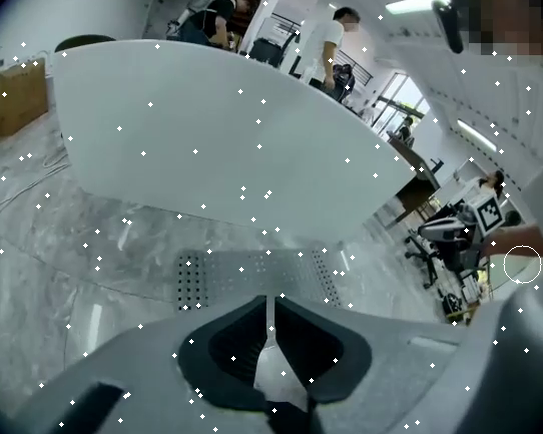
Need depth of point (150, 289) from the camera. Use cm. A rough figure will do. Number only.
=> 37
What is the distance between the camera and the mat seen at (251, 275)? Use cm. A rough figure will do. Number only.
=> 55
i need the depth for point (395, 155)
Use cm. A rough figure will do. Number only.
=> 46
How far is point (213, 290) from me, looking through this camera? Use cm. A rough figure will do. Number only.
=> 46
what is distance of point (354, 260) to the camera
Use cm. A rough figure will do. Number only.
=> 85
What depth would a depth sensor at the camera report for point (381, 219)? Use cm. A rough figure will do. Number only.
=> 154
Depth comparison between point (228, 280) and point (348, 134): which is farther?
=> point (228, 280)
